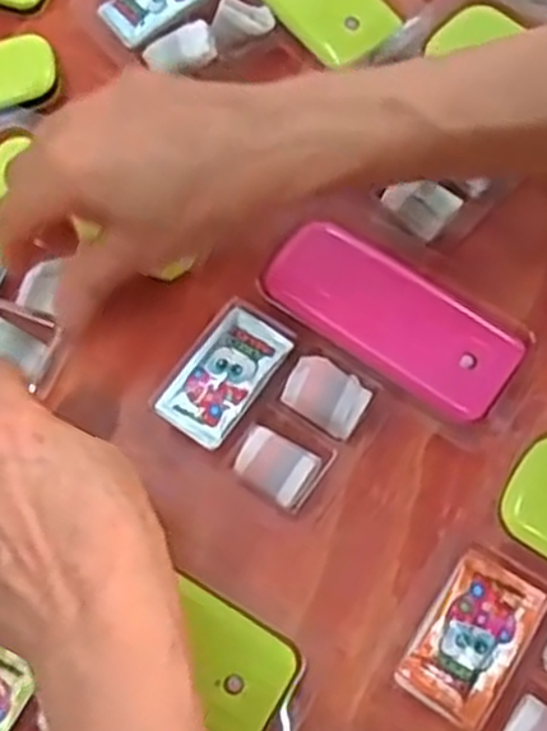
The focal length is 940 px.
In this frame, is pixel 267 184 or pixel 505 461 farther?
pixel 505 461

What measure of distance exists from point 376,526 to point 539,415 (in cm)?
7.7

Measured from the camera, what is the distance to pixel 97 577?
27.5 cm

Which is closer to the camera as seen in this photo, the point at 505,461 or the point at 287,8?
the point at 505,461

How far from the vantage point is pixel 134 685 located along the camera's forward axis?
0.26 m

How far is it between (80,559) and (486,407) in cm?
16.8

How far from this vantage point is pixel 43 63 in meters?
0.45

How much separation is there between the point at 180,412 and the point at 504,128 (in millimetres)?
159

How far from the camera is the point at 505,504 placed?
0.34m

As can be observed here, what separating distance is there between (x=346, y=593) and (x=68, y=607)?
117 mm

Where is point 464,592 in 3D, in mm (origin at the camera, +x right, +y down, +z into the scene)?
(67, 79, 331)

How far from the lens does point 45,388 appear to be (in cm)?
38.2

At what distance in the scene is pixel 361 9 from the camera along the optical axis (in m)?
0.45

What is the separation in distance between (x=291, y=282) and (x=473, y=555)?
0.424 feet

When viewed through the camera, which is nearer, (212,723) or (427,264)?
(212,723)

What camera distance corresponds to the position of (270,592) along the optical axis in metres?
0.35

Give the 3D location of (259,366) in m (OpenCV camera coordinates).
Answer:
(-0.006, 0.001, 0.371)

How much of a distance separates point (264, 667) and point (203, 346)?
0.410 ft

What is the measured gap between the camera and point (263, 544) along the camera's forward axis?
0.36 meters

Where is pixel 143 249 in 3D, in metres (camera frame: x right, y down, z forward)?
(-0.045, -0.040, 0.325)

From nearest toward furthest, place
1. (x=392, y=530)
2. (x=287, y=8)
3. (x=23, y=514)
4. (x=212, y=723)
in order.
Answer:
(x=23, y=514) → (x=212, y=723) → (x=392, y=530) → (x=287, y=8)

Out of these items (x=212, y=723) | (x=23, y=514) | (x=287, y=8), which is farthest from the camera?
(x=287, y=8)

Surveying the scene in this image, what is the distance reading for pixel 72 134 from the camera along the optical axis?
1.041ft
